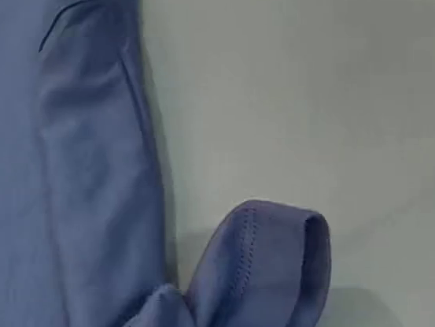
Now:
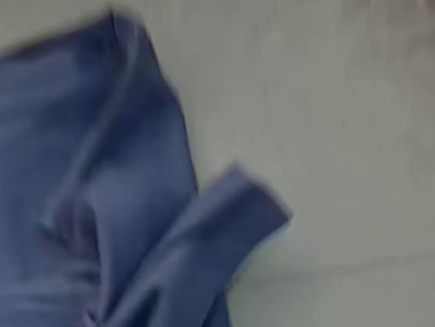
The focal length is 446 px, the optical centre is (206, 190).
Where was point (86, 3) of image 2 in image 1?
out of view
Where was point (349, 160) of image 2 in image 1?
out of view
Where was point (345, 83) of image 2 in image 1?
out of view
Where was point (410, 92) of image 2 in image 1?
out of view
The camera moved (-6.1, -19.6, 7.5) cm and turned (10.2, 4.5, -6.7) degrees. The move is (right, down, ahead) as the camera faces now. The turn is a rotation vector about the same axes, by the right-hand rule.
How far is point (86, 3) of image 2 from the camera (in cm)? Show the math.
In image 1: out of view, so can't triangulate
Depth ≈ 40.2 cm
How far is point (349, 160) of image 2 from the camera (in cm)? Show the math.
In image 1: out of view, so can't triangulate
Depth ≈ 27.7 cm
